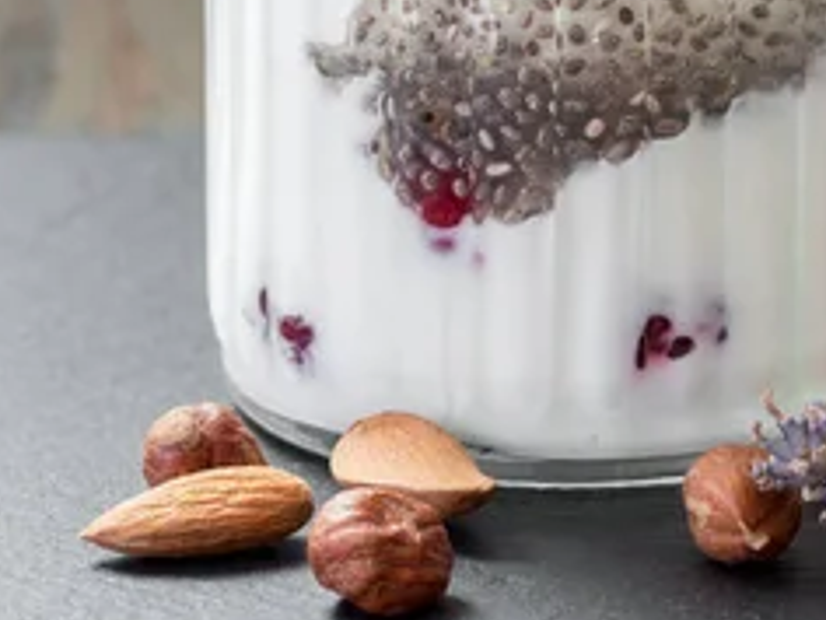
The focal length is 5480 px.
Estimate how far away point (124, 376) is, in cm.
63.1
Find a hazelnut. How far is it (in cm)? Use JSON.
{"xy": [379, 551], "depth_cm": 55.9}
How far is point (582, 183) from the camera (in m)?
0.586
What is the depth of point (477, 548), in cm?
58.1
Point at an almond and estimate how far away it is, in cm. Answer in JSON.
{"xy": [204, 513], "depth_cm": 57.4}
